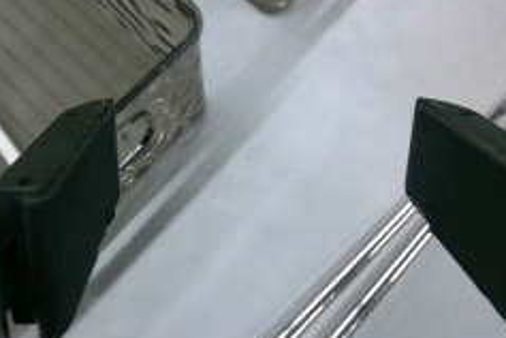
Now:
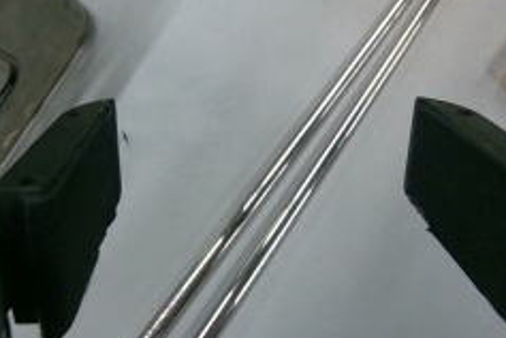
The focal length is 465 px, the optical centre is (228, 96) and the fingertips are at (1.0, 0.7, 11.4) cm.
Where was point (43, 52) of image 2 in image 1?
[170, 124]
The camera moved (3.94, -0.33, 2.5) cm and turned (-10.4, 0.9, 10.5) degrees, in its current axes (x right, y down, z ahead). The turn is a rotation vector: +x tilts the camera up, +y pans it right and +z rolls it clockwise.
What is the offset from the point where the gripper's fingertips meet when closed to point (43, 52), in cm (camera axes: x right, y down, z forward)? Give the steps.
In image 1: (170, 124)
Lens distortion: small
Corrected for the turn = (170, 124) rotated by (10.4, -0.9, -10.5) degrees = (161, 51)
Shift in x = 161 - 43 = 118 px
Pixels from centre = 161 - 228 = -67 px
Depth = (focal length × move right - pixels from centre × move ahead) / shift = (465 × 3.94 - (-67) × 2.5) / 118 = (1832.1 - (-167.5)) / 118 = 1999.6 / 118 = 16.9 cm
Right of the camera = (x - centre x) × depth / focal length = (43 - 228) × 16.9 / 465 = -6.7 cm
Down from the camera = (y - centre y) × depth / focal length = (52 - 96) × 16.9 / 465 = -1.6 cm
From the fingertips = (right, down, depth) - fingertips = (-6.7, -1.6, 16.9) - (1.0, 0.7, 11.4) = (-7.7, -2.3, 5.5) cm
Would closing now pinch that exact spot? no
